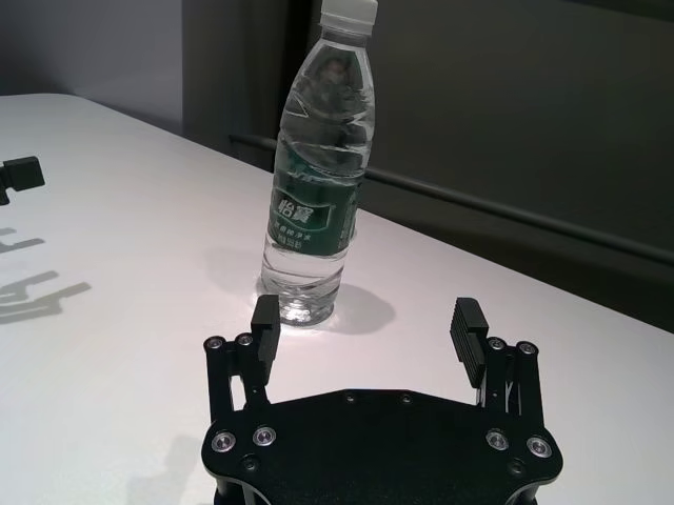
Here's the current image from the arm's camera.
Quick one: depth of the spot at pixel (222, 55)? Roughly 68.3 centimetres
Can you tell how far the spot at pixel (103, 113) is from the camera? Roughly 64.7 centimetres
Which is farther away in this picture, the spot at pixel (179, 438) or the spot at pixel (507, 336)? The spot at pixel (507, 336)
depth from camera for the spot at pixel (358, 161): Roughly 26.3 centimetres
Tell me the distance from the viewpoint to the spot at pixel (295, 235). Roughly 28.1 centimetres
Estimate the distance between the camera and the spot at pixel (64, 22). Roughly 63.7 centimetres
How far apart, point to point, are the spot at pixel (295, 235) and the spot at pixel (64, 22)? Roughly 63.6 centimetres
